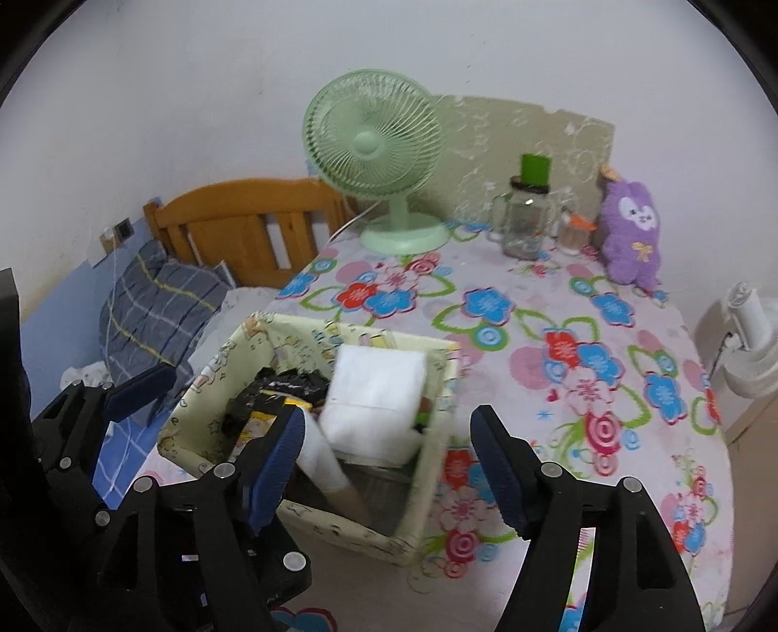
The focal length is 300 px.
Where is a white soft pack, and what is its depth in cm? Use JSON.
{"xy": [375, 389], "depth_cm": 20.3}
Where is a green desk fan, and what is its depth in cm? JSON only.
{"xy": [375, 151], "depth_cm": 36.4}
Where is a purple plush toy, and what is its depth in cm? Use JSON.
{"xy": [632, 238], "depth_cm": 38.2}
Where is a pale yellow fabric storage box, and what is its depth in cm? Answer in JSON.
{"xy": [414, 491], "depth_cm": 14.6}
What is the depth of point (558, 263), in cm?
47.4
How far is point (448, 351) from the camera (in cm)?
21.6
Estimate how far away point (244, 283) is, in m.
0.950
